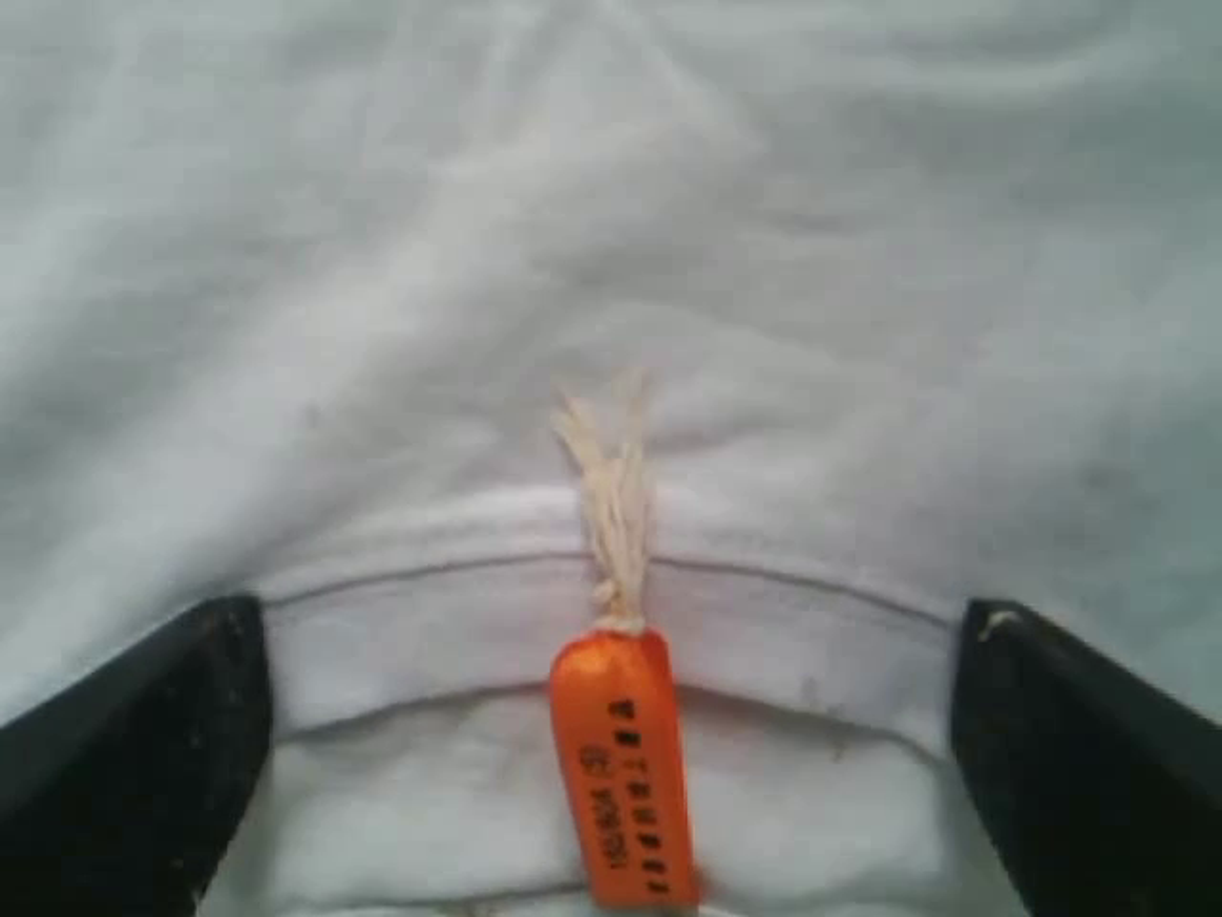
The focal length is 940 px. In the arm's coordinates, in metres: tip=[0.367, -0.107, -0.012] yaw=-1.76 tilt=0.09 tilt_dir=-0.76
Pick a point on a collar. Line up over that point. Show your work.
Collar: at (802, 631)
Where the gripper would land: (620, 666)
Error right in the image ~ 0.024 m
Error up in the image ~ 0.003 m
Image right, in the arm's axes = (cos(yaw), sin(yaw)) = (cos(-1.76), sin(-1.76)) = (-0.188, -0.982)
Image up, in the arm's axes = (-sin(yaw), cos(yaw)) = (0.982, -0.188)
Move = error right * image right + error up * image up = 0.024 * (-0.188, -0.982) + 0.003 * (0.982, -0.188) = (-0.002, -0.024) m
Goal = tip + move = (0.367, -0.107) + (-0.002, -0.024) = (0.365, -0.131) m
Distance to move = sqrt((-0.002)**2 + (-0.024)**2) = 0.024 m
Lined up before moving (within 0.02 m)? 0.024 >= 0.02, so no
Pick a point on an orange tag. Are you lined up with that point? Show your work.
Orange tag: at (623, 812)
Where the gripper would land: (620, 666)
Error right in the image ~ -0.001 m
Error up in the image ~ -0.013 m
Image right, in the arm's axes = (cos(yaw), sin(yaw)) = (cos(-1.76), sin(-1.76)) = (-0.188, -0.982)
Image up, in the arm's axes = (-sin(yaw), cos(yaw)) = (0.982, -0.188)
Move = error right * image right + error up * image up = -0.001 * (-0.188, -0.982) + (-0.013) * (0.982, -0.188) = (-0.013, 0.003) m
Goal = tip + move = (0.367, -0.107) + (-0.013, 0.003) = (0.354, -0.104) m
Distance to move = sqrt((-0.013)**2 + 0.003**2) = 0.013 m
Lined up (within 0.02 m)? 0.013 < 0.02, so yes
